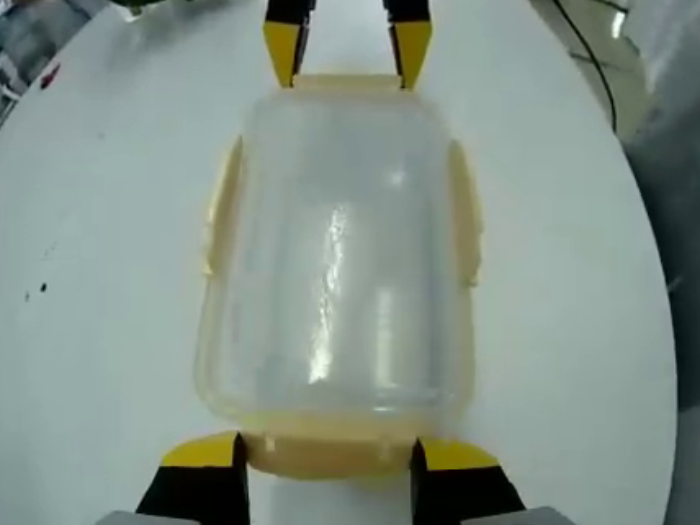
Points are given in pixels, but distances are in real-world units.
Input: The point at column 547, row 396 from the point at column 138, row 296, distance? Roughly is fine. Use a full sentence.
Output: Measured point to point, the point at column 547, row 396 and the point at column 138, row 296 are 12 in apart.
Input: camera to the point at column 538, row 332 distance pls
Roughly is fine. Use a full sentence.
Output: The point at column 538, row 332 appears at a camera distance of 8 in.
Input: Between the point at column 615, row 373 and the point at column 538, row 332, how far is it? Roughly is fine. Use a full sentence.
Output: From the point at column 538, row 332 to the point at column 615, row 373 it is 3 in.
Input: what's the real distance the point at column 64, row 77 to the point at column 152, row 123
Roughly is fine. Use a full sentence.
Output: The Euclidean distance from the point at column 64, row 77 to the point at column 152, row 123 measures 19 in.
